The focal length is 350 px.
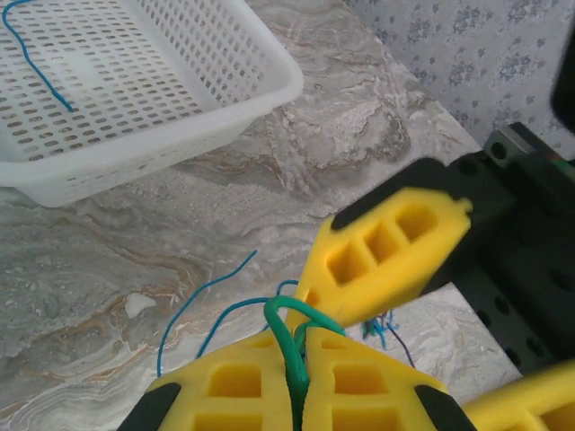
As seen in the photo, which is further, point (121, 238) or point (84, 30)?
point (84, 30)

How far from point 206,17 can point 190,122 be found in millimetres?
184

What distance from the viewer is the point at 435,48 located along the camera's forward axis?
65.2 centimetres

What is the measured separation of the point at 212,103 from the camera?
0.386 meters

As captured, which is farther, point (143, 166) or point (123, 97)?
point (123, 97)

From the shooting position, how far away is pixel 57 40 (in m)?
0.354

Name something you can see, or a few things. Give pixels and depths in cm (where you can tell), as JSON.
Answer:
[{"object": "white basket", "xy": [225, 118], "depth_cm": 25.8}, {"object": "green cable", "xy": [292, 351]}]

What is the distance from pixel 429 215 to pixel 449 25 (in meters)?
0.666

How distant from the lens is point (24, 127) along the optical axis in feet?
0.973

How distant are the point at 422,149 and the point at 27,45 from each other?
1.617 feet

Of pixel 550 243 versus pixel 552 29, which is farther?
pixel 552 29

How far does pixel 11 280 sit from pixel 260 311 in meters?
0.185

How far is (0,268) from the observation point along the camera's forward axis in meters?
0.247

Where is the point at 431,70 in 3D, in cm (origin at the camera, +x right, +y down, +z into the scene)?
(26.9, -28.0, 67.4)

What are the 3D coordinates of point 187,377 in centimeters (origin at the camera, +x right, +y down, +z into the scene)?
(-2.0, 3.0, 6.6)

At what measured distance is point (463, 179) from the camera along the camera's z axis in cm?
10.3

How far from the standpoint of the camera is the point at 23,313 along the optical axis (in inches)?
9.44

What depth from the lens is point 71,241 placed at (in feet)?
0.898
